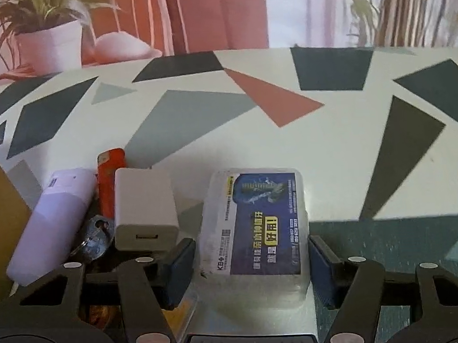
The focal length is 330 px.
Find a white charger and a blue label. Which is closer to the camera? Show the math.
White charger: pixel (145, 204), depth ≈ 18.5 cm
Blue label: pixel (265, 246), depth ≈ 13.3 cm
Comparison: 13.3 < 18.5
Closer: blue label
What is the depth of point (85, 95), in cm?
36.5
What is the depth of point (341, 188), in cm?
21.7
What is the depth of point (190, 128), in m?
0.285
